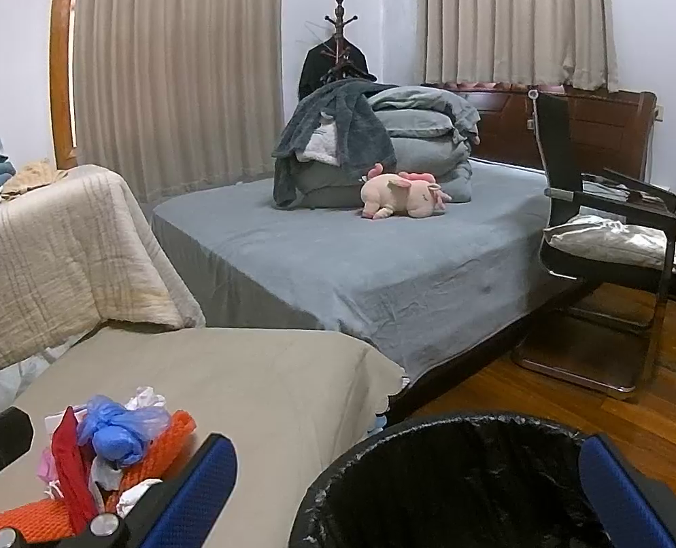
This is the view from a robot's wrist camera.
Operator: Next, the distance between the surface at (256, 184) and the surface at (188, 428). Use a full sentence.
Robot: The distance of the surface at (256, 184) from the surface at (188, 428) is about 2118 millimetres.
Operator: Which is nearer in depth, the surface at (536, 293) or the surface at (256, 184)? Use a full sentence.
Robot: Between the surface at (536, 293) and the surface at (256, 184), the lens is nearest to the surface at (536, 293).
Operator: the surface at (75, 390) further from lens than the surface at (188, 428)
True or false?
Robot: True
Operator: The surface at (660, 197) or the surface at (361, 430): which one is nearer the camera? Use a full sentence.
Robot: Of the surface at (660, 197) and the surface at (361, 430), the shallower in depth is the surface at (361, 430).
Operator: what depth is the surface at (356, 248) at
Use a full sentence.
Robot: Relative to the camera, the surface at (356, 248) sits at a depth of 1141 millimetres.
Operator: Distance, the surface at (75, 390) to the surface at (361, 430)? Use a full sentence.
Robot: The real-world distance between the surface at (75, 390) and the surface at (361, 430) is approximately 471 millimetres.
